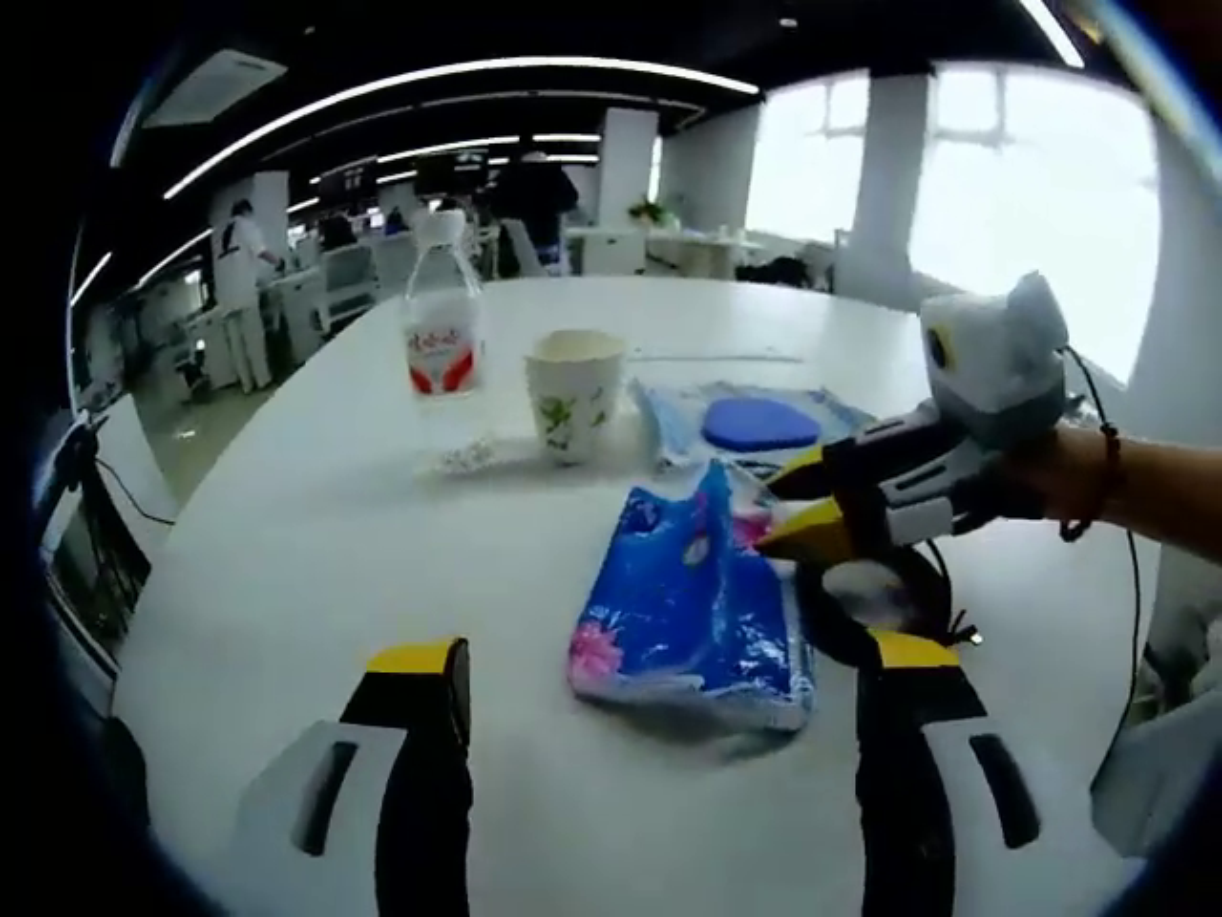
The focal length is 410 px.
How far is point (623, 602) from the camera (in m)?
0.18
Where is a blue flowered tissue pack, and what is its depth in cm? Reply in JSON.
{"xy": [692, 616], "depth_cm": 17.0}
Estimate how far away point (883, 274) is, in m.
1.29
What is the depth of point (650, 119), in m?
4.11
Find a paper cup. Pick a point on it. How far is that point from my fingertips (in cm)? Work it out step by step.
Where the fingertips would meet: at (642, 625), depth ~ 12.4 cm
Paper cup: at (573, 392), depth ~ 24.6 cm
Ahead = object depth - fingertip depth = 24.6 - 12.4 = 12.2 cm
Right of the fingertips ~ -4.5 cm
Down from the fingertips ~ -9.8 cm
Distance = sqrt(ahead**2 + right**2 + down**2) = sqrt(12.2**2 + (-4.5)**2 + (-9.8)**2) = 16.3 cm
